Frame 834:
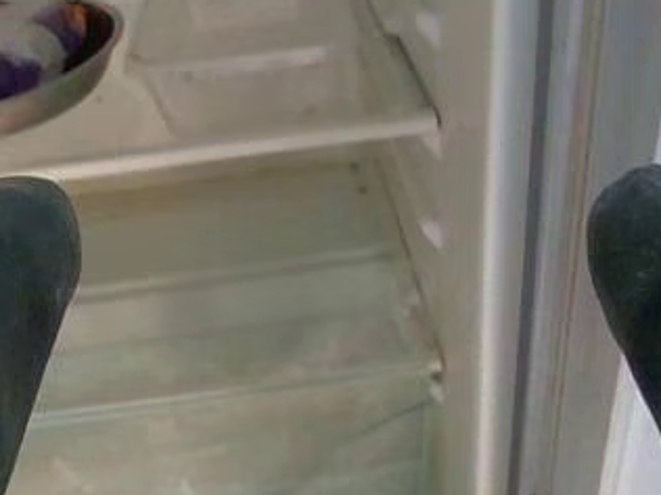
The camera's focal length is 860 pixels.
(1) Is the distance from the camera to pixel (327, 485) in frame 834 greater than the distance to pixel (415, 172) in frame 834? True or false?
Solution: True
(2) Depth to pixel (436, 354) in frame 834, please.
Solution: 56.8cm
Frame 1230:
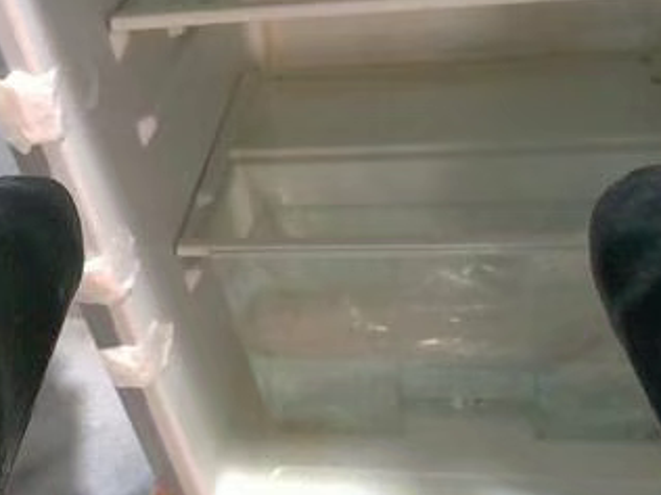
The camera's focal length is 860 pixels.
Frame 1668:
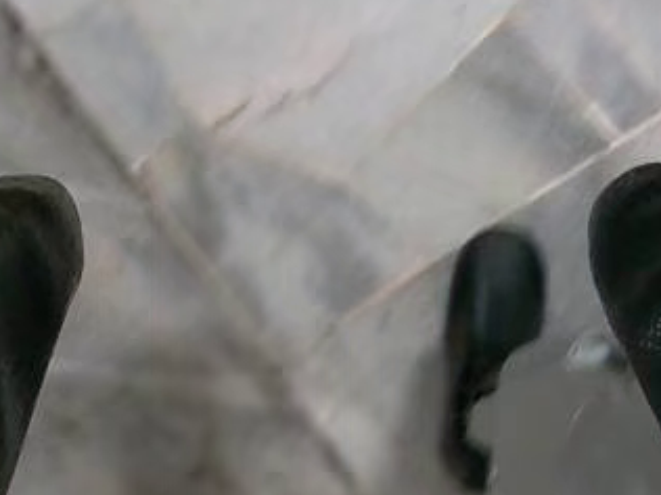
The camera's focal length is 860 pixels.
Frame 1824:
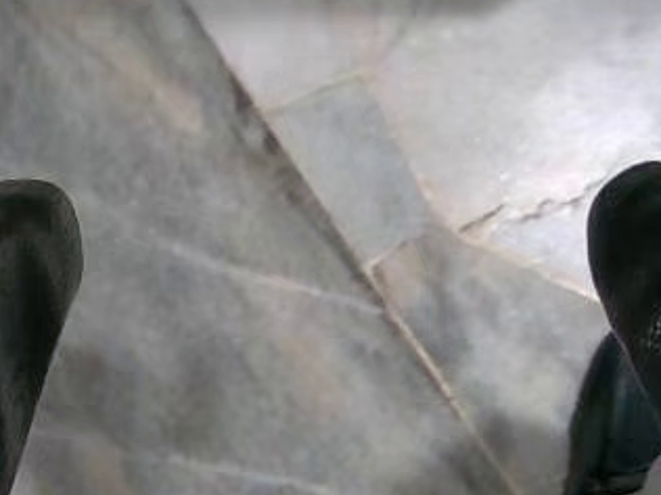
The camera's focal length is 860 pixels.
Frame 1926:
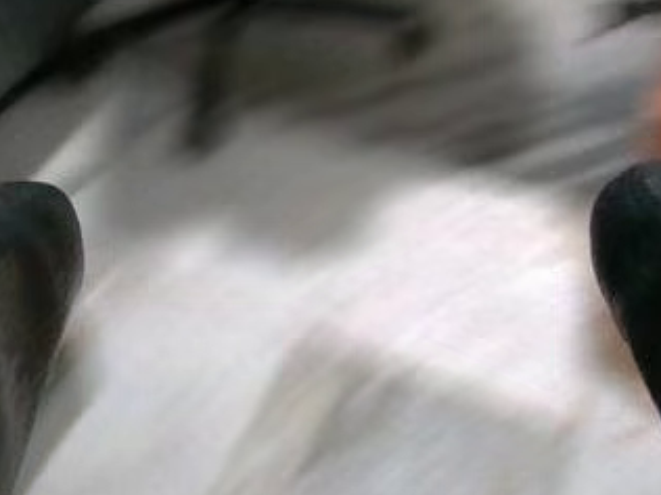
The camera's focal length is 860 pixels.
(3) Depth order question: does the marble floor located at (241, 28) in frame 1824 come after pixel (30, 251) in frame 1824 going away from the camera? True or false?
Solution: True
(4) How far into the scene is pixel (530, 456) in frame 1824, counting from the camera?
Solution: 63.3cm
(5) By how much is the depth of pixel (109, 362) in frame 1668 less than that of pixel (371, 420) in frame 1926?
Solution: 21.7cm
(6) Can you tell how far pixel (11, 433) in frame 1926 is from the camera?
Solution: 8.3cm
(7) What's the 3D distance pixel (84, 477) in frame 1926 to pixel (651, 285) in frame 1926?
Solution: 90.7cm
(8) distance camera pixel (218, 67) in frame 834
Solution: 42.6cm
